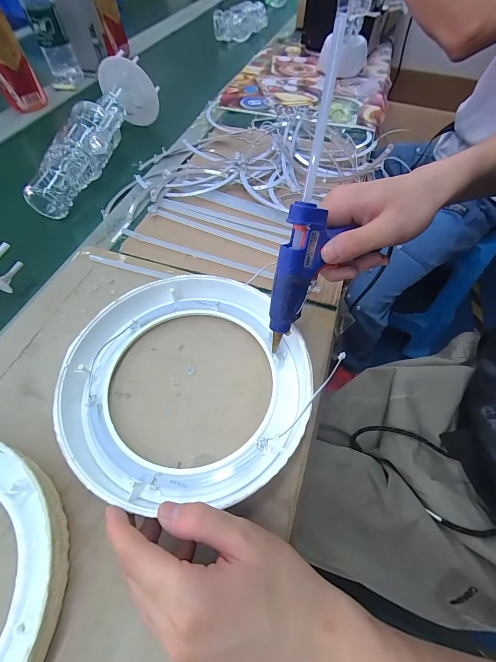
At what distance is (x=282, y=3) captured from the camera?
1078 millimetres

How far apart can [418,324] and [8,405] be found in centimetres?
114.1

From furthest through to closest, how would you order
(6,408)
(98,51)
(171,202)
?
(98,51) → (171,202) → (6,408)

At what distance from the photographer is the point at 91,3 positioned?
646 millimetres

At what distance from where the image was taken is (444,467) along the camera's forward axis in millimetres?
336

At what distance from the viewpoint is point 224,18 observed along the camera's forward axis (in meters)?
0.776

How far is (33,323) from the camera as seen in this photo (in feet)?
1.030

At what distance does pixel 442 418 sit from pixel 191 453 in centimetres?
30.0

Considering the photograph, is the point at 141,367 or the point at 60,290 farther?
the point at 60,290

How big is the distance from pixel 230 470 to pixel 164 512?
6.4cm

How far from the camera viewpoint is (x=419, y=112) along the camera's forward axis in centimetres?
95.9

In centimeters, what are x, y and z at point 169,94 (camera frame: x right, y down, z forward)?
(-27.9, -84.0, 103.4)

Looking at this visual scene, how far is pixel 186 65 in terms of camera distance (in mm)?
961

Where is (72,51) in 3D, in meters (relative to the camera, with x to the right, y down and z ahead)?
(-0.389, -0.622, 0.646)

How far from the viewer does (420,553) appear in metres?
0.279

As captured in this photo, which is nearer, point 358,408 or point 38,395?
point 38,395

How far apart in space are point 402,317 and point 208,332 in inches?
36.56

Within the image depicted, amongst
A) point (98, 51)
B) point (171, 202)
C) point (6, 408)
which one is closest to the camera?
point (6, 408)

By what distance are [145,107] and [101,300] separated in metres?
0.440

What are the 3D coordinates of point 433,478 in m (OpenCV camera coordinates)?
(0.198, 0.158, 0.310)

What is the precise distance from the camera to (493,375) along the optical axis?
299mm

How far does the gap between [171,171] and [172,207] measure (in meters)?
0.089

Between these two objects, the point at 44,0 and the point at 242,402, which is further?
the point at 44,0
